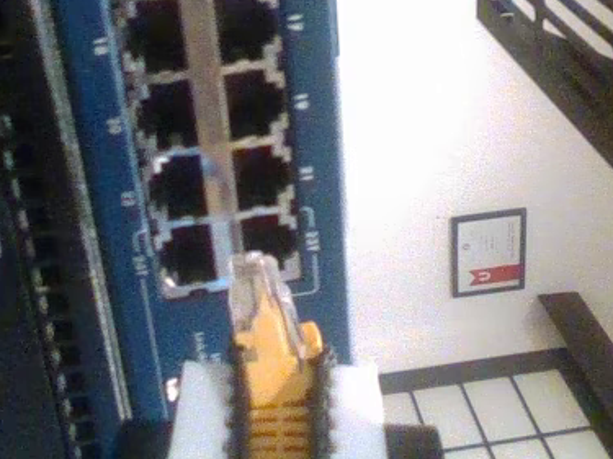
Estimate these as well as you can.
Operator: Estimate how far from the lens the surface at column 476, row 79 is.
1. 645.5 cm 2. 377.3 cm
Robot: 2
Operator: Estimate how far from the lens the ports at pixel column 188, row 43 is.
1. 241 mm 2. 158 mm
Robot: 2
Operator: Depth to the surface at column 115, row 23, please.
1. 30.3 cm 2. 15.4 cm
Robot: 2
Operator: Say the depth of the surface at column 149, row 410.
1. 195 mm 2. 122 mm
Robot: 1
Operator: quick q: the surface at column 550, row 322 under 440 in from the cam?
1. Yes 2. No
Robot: 1
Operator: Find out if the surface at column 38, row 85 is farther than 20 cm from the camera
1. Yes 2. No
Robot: 2
